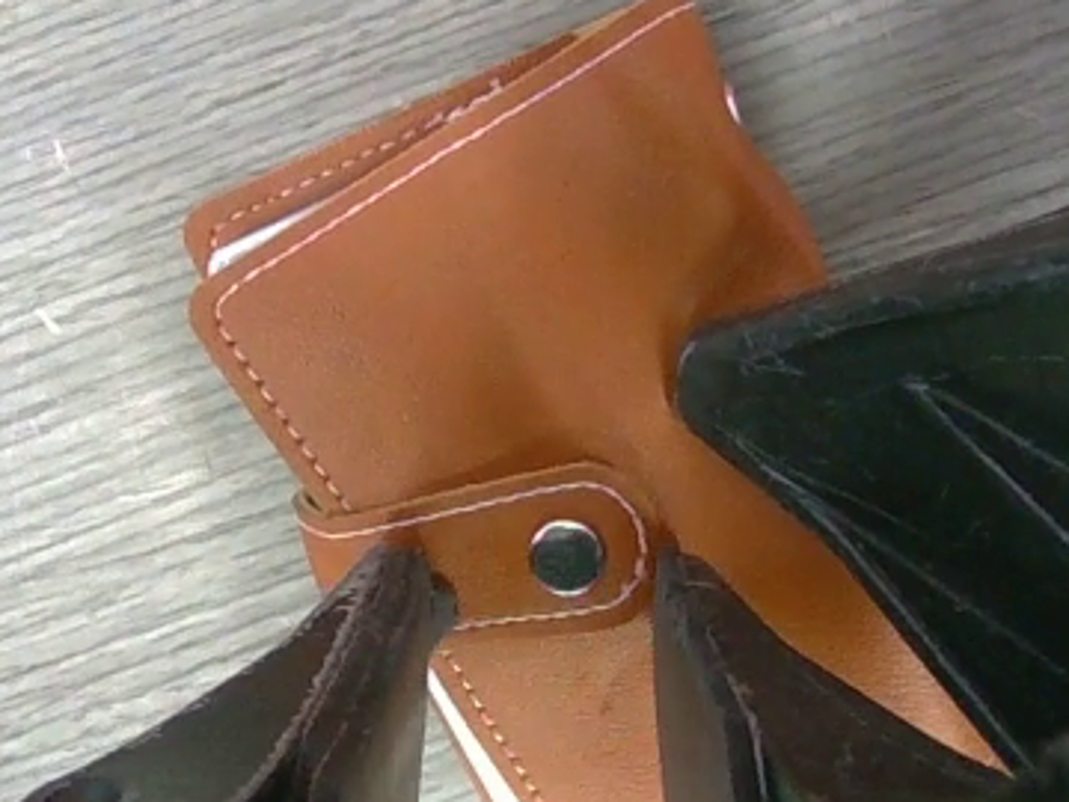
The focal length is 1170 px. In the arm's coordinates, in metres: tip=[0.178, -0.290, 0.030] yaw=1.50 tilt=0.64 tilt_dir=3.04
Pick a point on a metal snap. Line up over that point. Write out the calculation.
Metal snap: at (565, 553)
Spot straight below the gripper: (538, 585)
Gap right in the picture ≈ 0.004 m
Gap up in the picture ≈ 0.004 m
Picture right, in the arm's axes = (cos(yaw), sin(yaw)) = (cos(1.50), sin(1.50)) = (0.071, 0.997)
Picture up, in the arm's axes = (-sin(yaw), cos(yaw)) = (-0.997, 0.071)
Move = gap right · picture right + gap up · picture up = 0.004 · (0.071, 0.997) + 0.004 · (-0.997, 0.071) = (-0.004, 0.004) m
New position = tip + move = (0.178, -0.290) + (-0.004, 0.004) = (0.174, -0.286) m
Length of the move = √((-0.004)² + 0.004²) = 0.006 m
Lined up already (within 0.02 m)? 0.006 < 0.02, so yes
